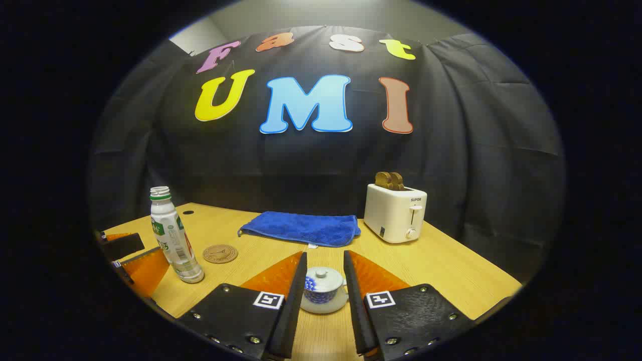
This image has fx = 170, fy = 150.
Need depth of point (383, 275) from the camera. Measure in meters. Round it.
0.09
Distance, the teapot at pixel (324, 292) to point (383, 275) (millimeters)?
107
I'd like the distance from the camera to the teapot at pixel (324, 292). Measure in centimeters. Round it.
15
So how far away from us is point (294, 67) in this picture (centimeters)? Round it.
56
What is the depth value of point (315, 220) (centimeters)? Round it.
53
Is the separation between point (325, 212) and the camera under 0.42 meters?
No.
